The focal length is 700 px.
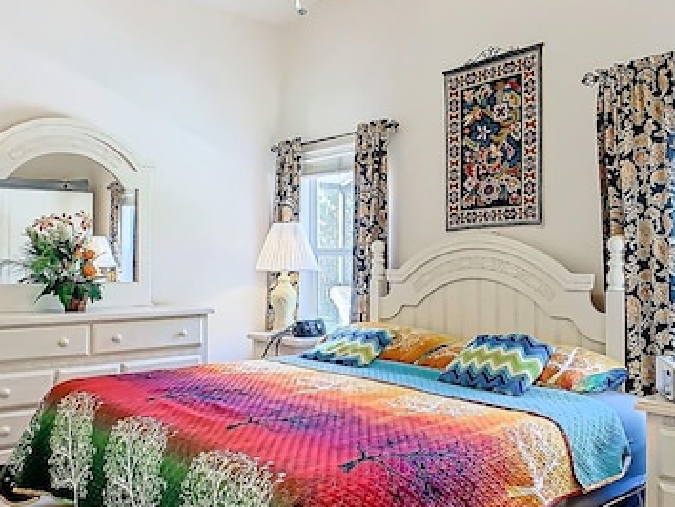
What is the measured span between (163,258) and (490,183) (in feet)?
7.72

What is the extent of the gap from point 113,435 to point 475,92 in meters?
2.83

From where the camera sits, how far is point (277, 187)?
5504 millimetres

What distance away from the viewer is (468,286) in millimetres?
4123

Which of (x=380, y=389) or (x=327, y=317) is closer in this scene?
(x=380, y=389)

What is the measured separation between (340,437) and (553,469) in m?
0.85

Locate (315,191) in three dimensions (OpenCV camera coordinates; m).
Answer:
(-0.18, -0.49, 5.46)

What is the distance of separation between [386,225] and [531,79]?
1.27m

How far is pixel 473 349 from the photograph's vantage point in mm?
3469

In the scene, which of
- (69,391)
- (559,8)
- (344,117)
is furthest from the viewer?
(344,117)

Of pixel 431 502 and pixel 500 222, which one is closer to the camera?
pixel 431 502

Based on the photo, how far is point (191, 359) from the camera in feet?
15.2

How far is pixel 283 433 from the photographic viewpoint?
2416 millimetres

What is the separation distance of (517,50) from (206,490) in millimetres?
2995

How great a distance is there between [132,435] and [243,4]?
3682mm

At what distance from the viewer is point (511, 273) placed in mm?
3917

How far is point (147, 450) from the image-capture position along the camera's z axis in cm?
251

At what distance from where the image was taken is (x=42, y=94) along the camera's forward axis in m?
4.39

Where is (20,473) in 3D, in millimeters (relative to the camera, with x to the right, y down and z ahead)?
(-1487, 1031, 3152)

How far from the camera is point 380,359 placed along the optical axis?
13.0 feet

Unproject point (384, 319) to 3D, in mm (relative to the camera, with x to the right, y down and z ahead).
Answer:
(296, 428, 4569)

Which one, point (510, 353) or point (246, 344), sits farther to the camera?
point (246, 344)

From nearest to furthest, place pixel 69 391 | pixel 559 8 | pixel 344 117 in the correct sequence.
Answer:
pixel 69 391 → pixel 559 8 → pixel 344 117
